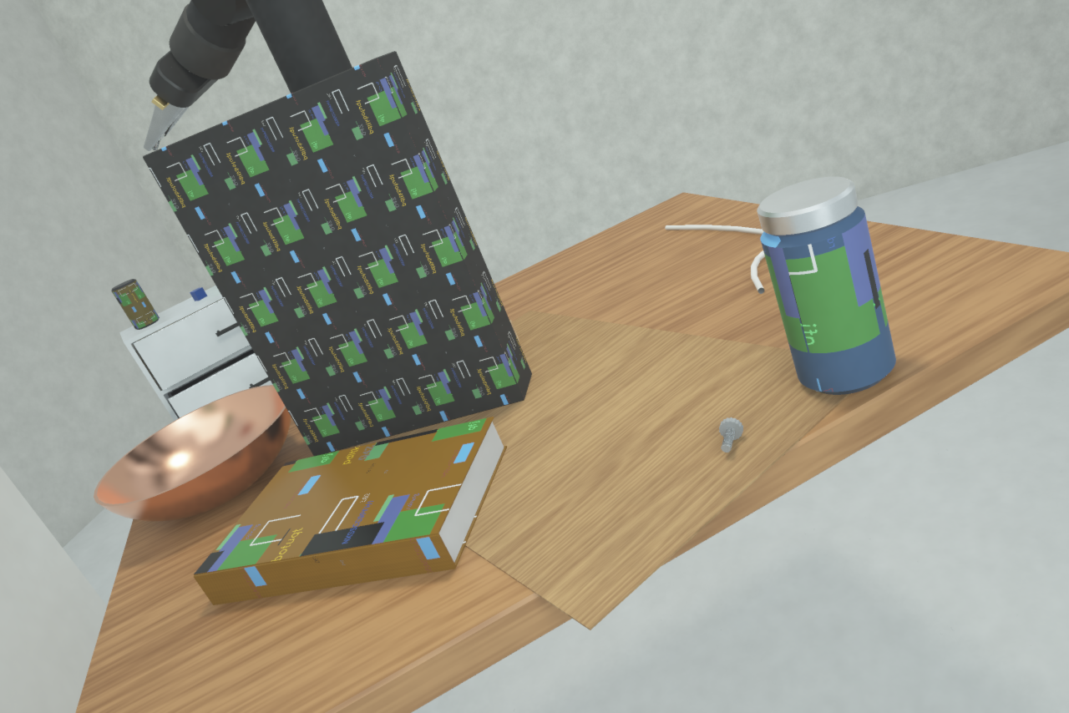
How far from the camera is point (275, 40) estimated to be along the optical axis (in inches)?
25.80

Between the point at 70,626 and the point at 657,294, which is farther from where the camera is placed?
the point at 70,626

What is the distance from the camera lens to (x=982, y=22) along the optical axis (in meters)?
2.851

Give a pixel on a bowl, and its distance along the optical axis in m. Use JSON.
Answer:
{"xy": [197, 454], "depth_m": 0.778}

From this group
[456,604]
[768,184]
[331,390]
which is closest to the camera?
[456,604]

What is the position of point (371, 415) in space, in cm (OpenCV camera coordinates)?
(-14.1, 5.1, 68.0)

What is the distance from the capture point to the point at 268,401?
2.546 ft

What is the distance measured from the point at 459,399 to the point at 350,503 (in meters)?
0.148

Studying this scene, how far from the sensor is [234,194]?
1.983 feet

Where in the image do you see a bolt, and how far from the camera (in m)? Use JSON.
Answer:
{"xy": [730, 432], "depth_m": 0.483}

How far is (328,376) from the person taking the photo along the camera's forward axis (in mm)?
667

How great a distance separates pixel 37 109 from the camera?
3.432m

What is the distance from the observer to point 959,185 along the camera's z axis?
9.777ft

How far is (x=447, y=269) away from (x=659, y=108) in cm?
283.5

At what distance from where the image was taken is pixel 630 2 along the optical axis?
305.5cm

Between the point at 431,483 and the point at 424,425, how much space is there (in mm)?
154

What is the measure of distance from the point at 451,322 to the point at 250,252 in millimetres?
168

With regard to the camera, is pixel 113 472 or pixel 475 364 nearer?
pixel 475 364

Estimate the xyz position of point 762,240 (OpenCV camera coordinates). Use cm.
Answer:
(13.8, -7.0, 47.7)
